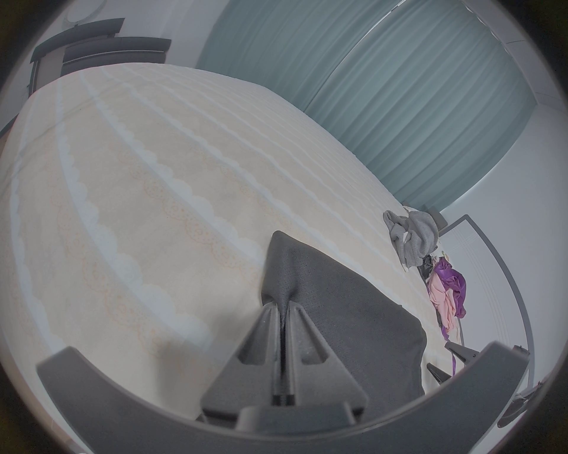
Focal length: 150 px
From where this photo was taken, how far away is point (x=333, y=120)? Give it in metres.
Somewhere near 1.180 metres.

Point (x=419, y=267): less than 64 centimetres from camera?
Yep.

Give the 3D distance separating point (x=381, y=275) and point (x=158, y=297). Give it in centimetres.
Roughly 29.6 centimetres in a straight line.

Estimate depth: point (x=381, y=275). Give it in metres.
It's about 0.231 metres away.

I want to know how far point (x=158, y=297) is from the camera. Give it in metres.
0.073 metres from the camera.

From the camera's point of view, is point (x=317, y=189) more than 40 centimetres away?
Nope.

